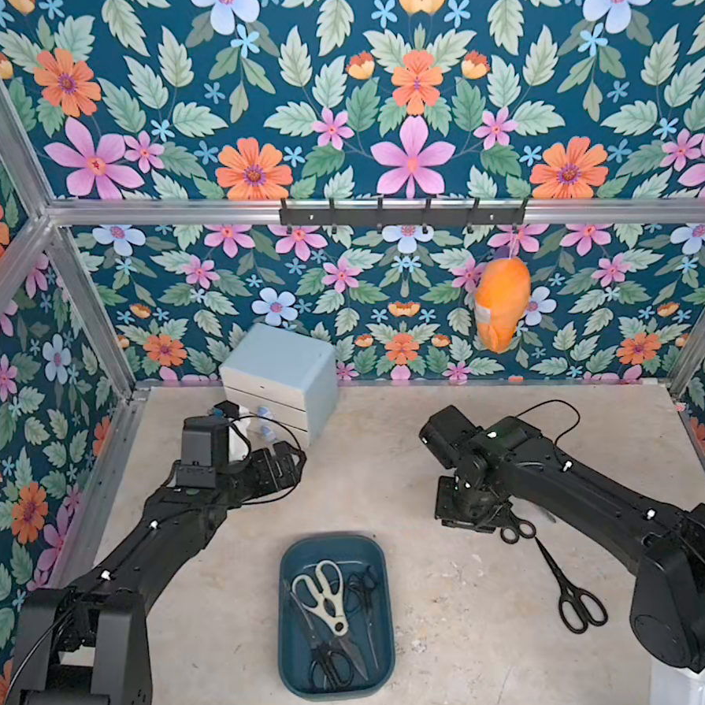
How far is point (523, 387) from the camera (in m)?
1.239
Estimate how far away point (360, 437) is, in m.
1.141
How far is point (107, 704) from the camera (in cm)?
45.1
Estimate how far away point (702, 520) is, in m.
0.516
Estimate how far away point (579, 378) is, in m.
1.267
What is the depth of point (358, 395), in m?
1.216
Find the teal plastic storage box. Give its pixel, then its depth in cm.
(295, 553), 91.0 cm
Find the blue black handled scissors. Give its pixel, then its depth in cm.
(323, 669), 84.6 cm
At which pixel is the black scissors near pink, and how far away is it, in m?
(365, 581), 0.934 m
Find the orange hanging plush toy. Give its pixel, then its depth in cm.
(502, 304), 98.8 cm
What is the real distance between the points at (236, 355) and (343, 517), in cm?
35.3
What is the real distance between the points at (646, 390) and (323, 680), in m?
0.890
